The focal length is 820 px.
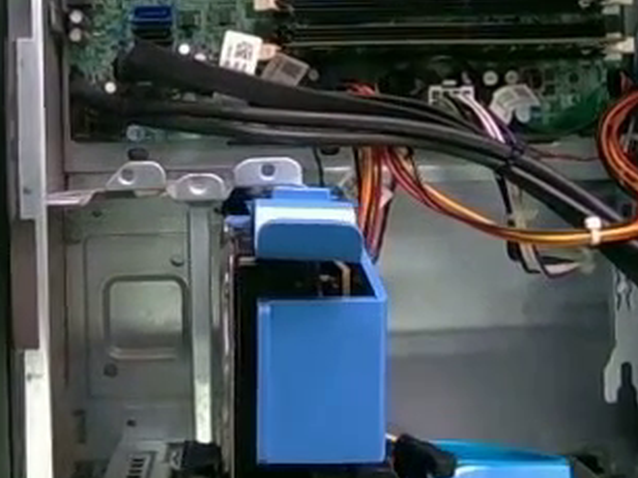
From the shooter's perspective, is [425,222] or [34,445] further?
[425,222]

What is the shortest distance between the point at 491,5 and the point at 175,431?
0.231 m

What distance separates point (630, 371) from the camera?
1.089ft

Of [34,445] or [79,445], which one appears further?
[79,445]

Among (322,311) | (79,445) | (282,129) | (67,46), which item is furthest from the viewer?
(79,445)

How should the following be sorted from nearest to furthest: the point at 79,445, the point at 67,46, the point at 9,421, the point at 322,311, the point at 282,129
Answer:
the point at 322,311 → the point at 9,421 → the point at 282,129 → the point at 67,46 → the point at 79,445

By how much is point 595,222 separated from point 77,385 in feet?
0.729

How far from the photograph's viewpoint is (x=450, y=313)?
381mm

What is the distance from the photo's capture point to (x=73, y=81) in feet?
1.088

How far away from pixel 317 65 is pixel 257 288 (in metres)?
0.218

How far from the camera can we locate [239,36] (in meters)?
0.277

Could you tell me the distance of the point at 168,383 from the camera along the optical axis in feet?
1.195

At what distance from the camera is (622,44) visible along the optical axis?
1.133ft

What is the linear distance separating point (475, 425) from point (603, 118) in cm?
14.8

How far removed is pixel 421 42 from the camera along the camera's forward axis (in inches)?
12.68

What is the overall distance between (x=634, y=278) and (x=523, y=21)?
0.412 feet

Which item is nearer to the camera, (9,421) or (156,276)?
(9,421)

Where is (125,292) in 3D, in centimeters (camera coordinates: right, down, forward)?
(-8.6, 2.4, 35.9)

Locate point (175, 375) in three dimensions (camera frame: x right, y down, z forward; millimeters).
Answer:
(-64, 60, 365)

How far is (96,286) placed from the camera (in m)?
0.357

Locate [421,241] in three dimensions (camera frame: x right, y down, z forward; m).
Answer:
(0.045, 0.000, 0.378)

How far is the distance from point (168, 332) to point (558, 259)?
0.167 metres

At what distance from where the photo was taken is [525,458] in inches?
8.15
